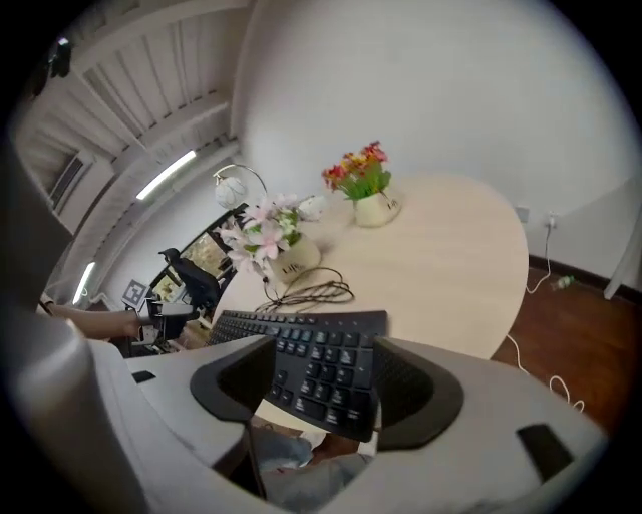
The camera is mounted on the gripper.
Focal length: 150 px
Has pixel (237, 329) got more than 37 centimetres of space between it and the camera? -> No
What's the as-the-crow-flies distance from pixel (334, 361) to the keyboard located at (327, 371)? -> It comes to 1.3 centimetres.
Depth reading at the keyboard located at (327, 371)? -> That's 13.3 centimetres.
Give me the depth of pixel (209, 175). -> Estimated at 249.0 centimetres.
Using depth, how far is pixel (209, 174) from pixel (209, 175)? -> Close to 2.1 centimetres.
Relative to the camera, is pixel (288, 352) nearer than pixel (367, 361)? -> No
